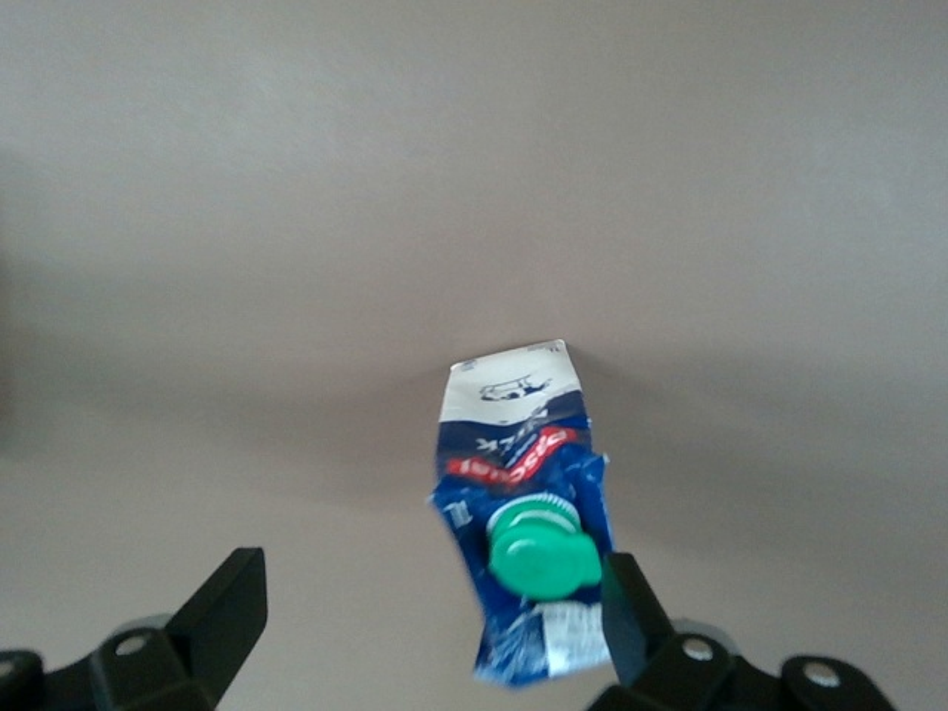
Query: Is the gripper more to the left than the round green cap near <545, 560> is? Write 1 for yes and 0 for no.
Result: 1
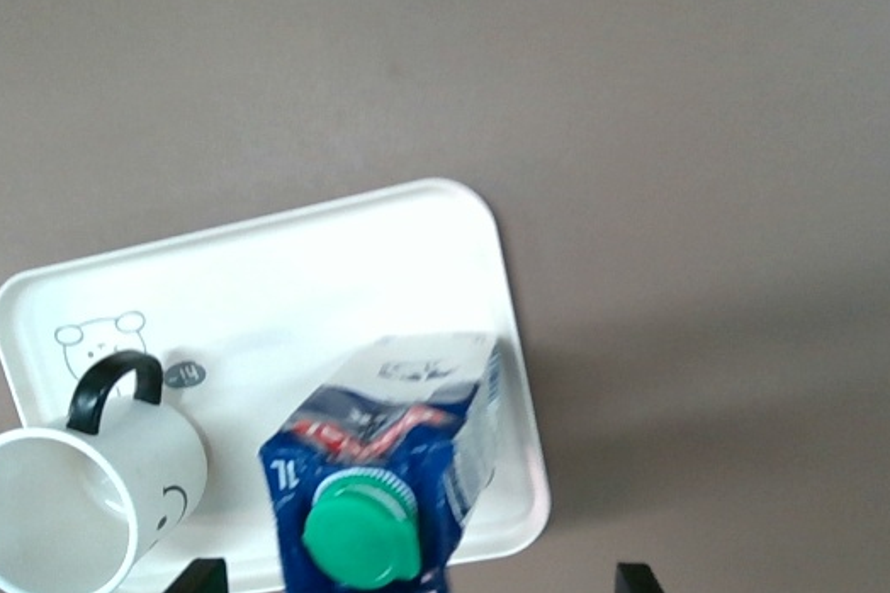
Query: Is the gripper more to the left than the green screw cap is? Write 1 for yes and 0 for no.
Result: 0
